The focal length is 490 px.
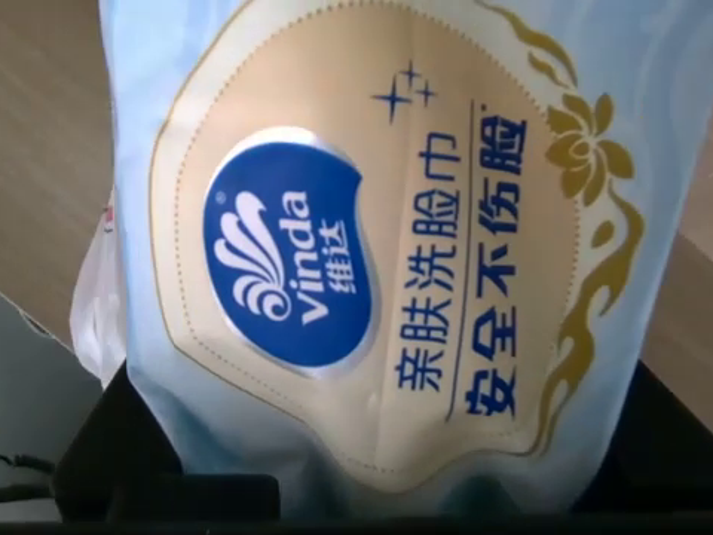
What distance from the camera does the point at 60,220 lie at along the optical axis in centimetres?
35.7

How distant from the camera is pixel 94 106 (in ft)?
1.25

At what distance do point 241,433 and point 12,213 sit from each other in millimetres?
372

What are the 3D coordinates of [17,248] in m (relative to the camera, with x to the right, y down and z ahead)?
(-0.255, -0.014, 0.343)

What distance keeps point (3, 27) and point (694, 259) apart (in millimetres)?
715

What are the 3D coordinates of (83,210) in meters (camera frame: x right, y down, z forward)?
(-0.215, -0.045, 0.365)

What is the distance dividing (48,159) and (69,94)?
0.195ft

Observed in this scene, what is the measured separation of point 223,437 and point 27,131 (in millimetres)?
397

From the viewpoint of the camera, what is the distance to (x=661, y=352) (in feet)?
1.74

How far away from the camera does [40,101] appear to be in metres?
0.37

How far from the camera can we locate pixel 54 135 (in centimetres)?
36.7

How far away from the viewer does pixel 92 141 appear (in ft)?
1.24

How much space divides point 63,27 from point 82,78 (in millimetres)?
48

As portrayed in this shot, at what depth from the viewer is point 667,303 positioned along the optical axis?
54.6 cm

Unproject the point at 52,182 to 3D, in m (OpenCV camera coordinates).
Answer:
(-0.238, -0.067, 0.360)

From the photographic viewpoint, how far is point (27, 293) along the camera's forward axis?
1.115 feet

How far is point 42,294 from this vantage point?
13.53 inches
